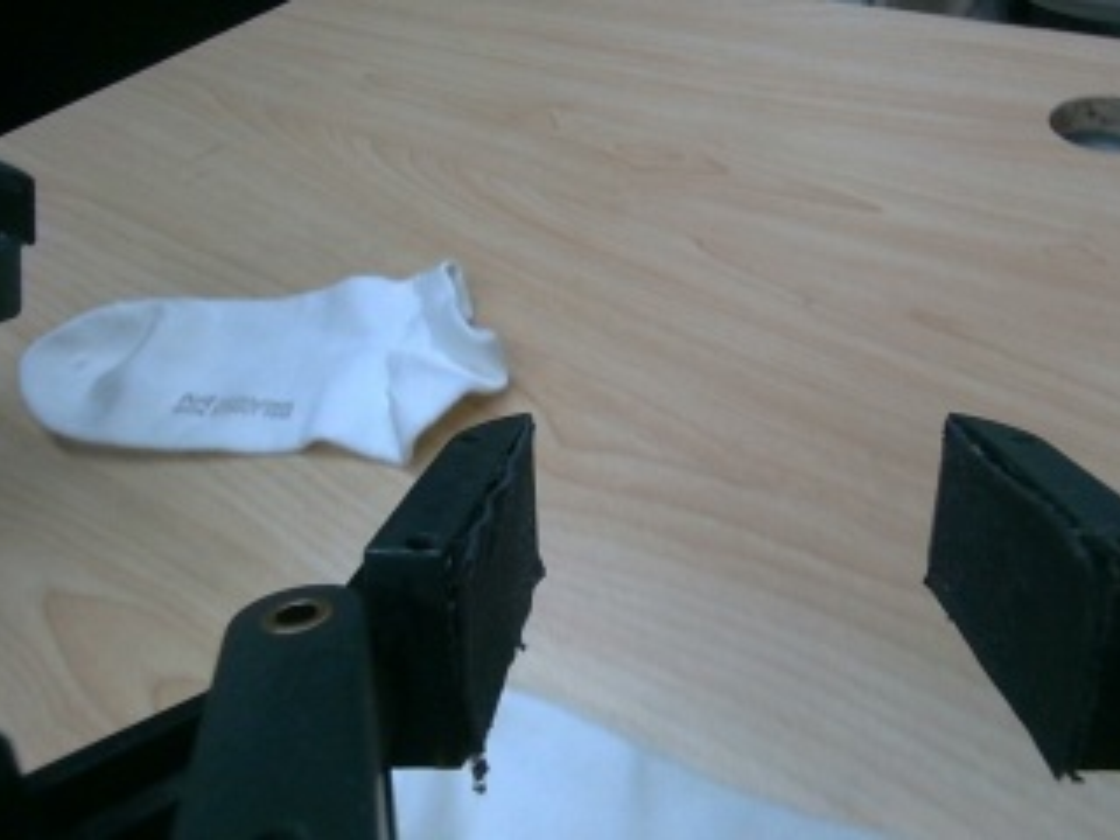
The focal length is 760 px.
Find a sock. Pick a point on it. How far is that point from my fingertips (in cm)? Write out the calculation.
Where the fingertips would meet: pixel (731, 463), depth ≈ 11.2 cm
Sock: pixel (334, 365), depth ≈ 27.0 cm
Ahead = object depth − fingertip depth = 27.0 − 11.2 = 15.8 cm
Right of the fingertips ≈ -12.9 cm
Down from the fingertips ≈ -2.6 cm
Straight-line distance = √(ahead² + right² + down²) = √(15.8² + (-12.9)² + (-2.6)²) = 20.6 cm
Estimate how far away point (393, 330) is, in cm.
27.7
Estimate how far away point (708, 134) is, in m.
0.358
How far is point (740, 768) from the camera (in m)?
0.170
